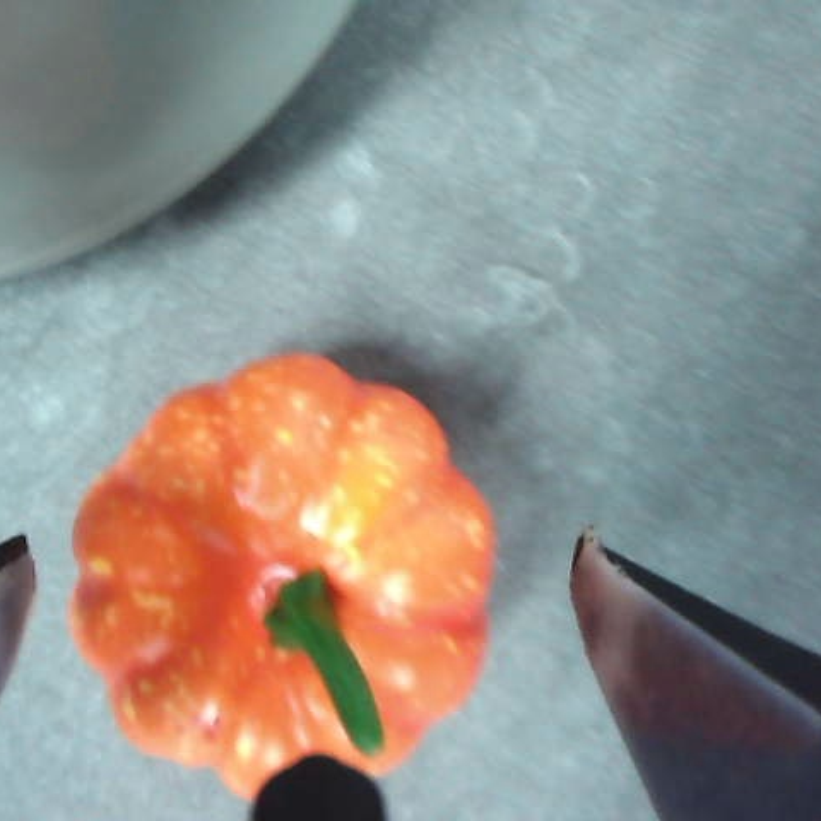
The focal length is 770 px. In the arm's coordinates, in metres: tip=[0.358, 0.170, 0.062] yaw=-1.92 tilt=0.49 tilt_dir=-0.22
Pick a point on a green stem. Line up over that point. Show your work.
Green stem: pixel (301, 623)
Spot straight below the gripper: (305, 556)
Offset right in the image ≈ -0.001 m
Offset up in the image ≈ -0.010 m
Image right, in the arm's axes = (cos(yaw), sin(yaw)) = (cos(-1.92), sin(-1.92)) = (-0.342, -0.940)
Image up, in the arm's axes = (-sin(yaw), cos(yaw)) = (0.940, -0.342)
Move = offset right * image right + offset up * image up = -0.001 * (-0.342, -0.940) + (-0.010) * (0.940, -0.342) = (-0.009, 0.004) m
Goal = tip + move = (0.358, 0.170) + (-0.009, 0.004) = (0.349, 0.174) m
Distance to move = sqrt((-0.009)^2 + 0.004^2) = 0.010 m
Lined up before moving (within 0.02 m)? 0.010 < 0.02, so yes
